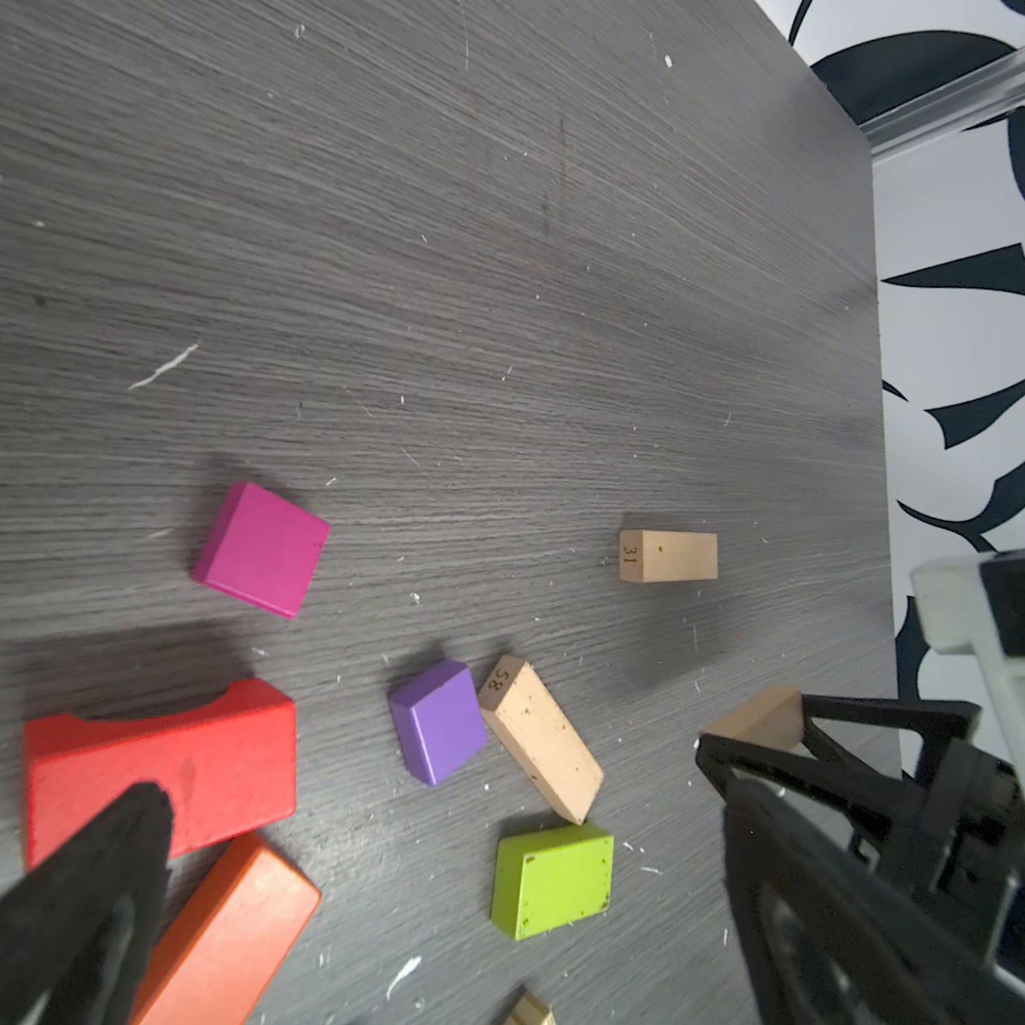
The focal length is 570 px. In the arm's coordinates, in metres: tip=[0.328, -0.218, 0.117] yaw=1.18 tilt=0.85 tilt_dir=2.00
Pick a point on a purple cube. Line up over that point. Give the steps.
Purple cube: at (433, 706)
Spot straight below the gripper: (263, 721)
Offset right in the image: about 0.068 m
Offset up in the image: about -0.009 m, ignoring height (the point only appears above the landing spot because of the viewpoint)
Image right, in the arm's axes = (cos(yaw), sin(yaw)) = (cos(1.18), sin(1.18)) = (0.381, 0.925)
Image up, in the arm's axes = (-sin(yaw), cos(yaw)) = (-0.925, 0.381)
Move = offset right * image right + offset up * image up = 0.068 * (0.381, 0.925) + (-0.009) * (-0.925, 0.381) = (0.034, 0.059) m
New position = tip + move = (0.328, -0.218) + (0.034, 0.059) = (0.362, -0.159) m
Length of the move = sqrt(0.034^2 + 0.059^2) = 0.068 m
Lined up to begin with (within 0.02 m)? 0.068 >= 0.02, so no
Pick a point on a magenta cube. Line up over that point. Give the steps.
Magenta cube: at (268, 539)
Spot straight below the gripper: (263, 721)
Offset right in the image: about 0.005 m
Offset up in the image: about 0.045 m
Image right, in the arm's axes = (cos(yaw), sin(yaw)) = (cos(1.18), sin(1.18)) = (0.381, 0.925)
Image up, in the arm's axes = (-sin(yaw), cos(yaw)) = (-0.925, 0.381)
Move = offset right * image right + offset up * image up = 0.005 * (0.381, 0.925) + 0.045 * (-0.925, 0.381) = (-0.040, 0.022) m
New position = tip + move = (0.328, -0.218) + (-0.040, 0.022) = (0.288, -0.196) m
Length of the move = sqrt((-0.040)^2 + 0.022^2) = 0.046 m
Lined up to begin with (within 0.02 m)? 0.046 >= 0.02, so no
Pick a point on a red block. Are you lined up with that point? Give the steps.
Red block: at (217, 756)
Spot straight below the gripper: (263, 721)
Offset right in the image: about -0.012 m
Offset up in the image: about -0.006 m
Image right, in the arm's axes = (cos(yaw), sin(yaw)) = (cos(1.18), sin(1.18)) = (0.381, 0.925)
Image up, in the arm's axes = (-sin(yaw), cos(yaw)) = (-0.925, 0.381)
Move = offset right * image right + offset up * image up = -0.012 * (0.381, 0.925) + (-0.006) * (-0.925, 0.381) = (0.001, -0.013) m
New position = tip + move = (0.328, -0.218) + (0.001, -0.013) = (0.329, -0.231) m
Length of the move = sqrt(0.001^2 + (-0.013)^2) = 0.013 m
Lined up (within 0.02 m)? 0.013 < 0.02, so yes
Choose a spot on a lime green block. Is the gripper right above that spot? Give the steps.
Lime green block: at (553, 877)
Spot straight below the gripper: (263, 721)
Offset right in the image: about 0.133 m
Offset up in the image: about -0.084 m
Image right, in the arm's axes = (cos(yaw), sin(yaw)) = (cos(1.18), sin(1.18)) = (0.381, 0.925)
Image up, in the arm's axes = (-sin(yaw), cos(yaw)) = (-0.925, 0.381)
Move = offset right * image right + offset up * image up = 0.133 * (0.381, 0.925) + (-0.084) * (-0.925, 0.381) = (0.128, 0.091) m
New position = tip + move = (0.328, -0.218) + (0.128, 0.091) = (0.456, -0.127) m
Length of the move = sqrt(0.128^2 + 0.091^2) = 0.157 m
Lined up (within 0.02 m)? 0.157 >= 0.02, so no
